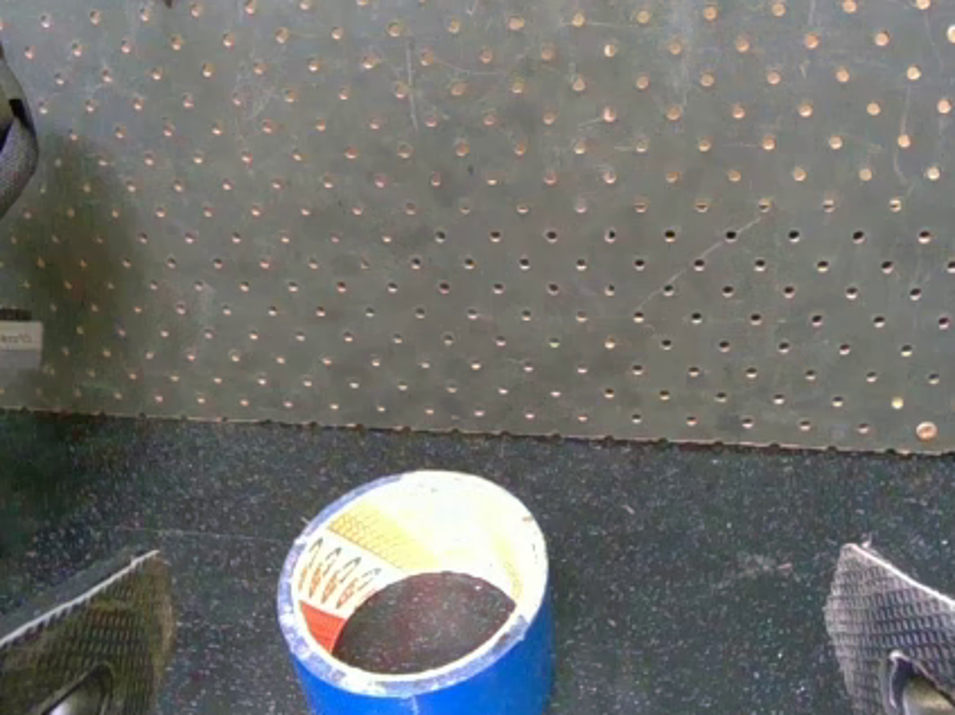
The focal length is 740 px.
For the pegboard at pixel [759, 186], what's the left/right correction for the gripper?
[A] left 104 millimetres
[B] right 104 millimetres
[B] right 104 millimetres
For the blue tape roll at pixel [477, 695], what's the left/right correction for the gripper?
Left 8 millimetres
if the hand moves 300 millimetres straight ahead, does it still fall short of the pegboard
[A] No
[B] Yes
[A] No
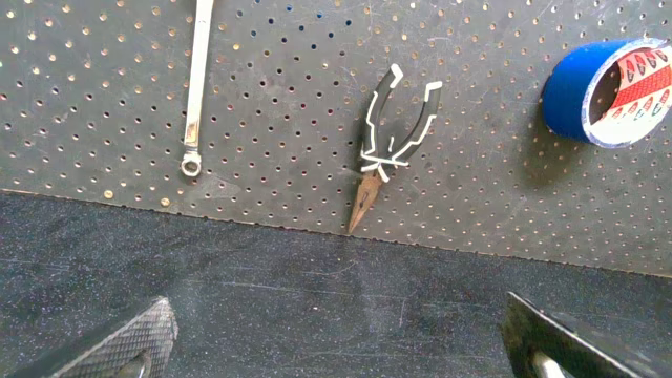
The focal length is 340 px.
For the blue tape roll, what's the left/right correction for the gripper?
[A] right 211 millimetres
[B] left 211 millimetres
[A] right 211 millimetres
For the pegboard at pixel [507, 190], what's the left/right correction for the gripper?
[A] right 180 millimetres
[B] left 180 millimetres
[A] right 180 millimetres
if the hand moves 490 millimetres straight ahead, does it still fall short of the pegboard
[A] Yes
[B] No
[B] No
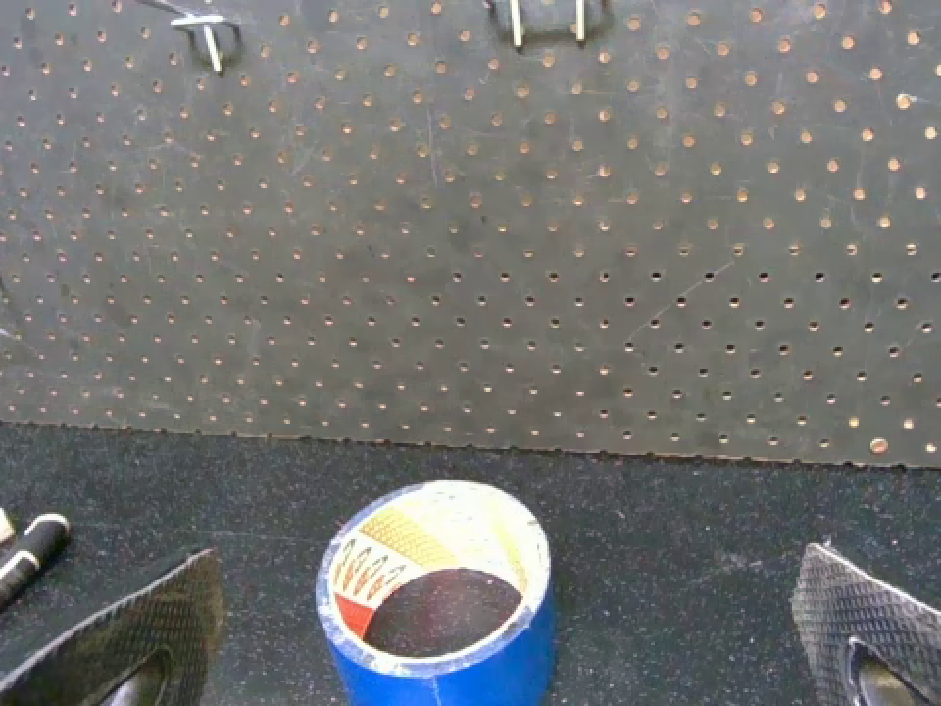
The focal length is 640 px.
For the pegboard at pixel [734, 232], what's the left/right correction for the gripper?
[A] left 104 millimetres
[B] right 104 millimetres
[B] right 104 millimetres
For the blue tape roll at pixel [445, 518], what's the left/right correction for the gripper?
[A] right 30 millimetres
[B] left 30 millimetres
[B] left 30 millimetres
if the hand moves 100 millimetres straight ahead, does it still fall short of the pegboard
[A] Yes
[B] No
[A] Yes
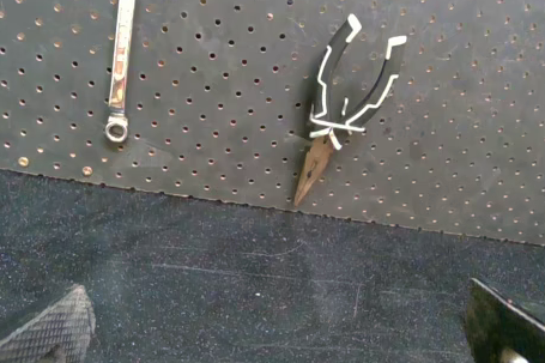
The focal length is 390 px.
For the pegboard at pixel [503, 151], what's the left/right correction for the gripper?
[A] left 208 millimetres
[B] right 208 millimetres
[B] right 208 millimetres
if the hand moves 120 millimetres straight ahead, does it still fall short of the pegboard
[A] Yes
[B] No
[A] Yes
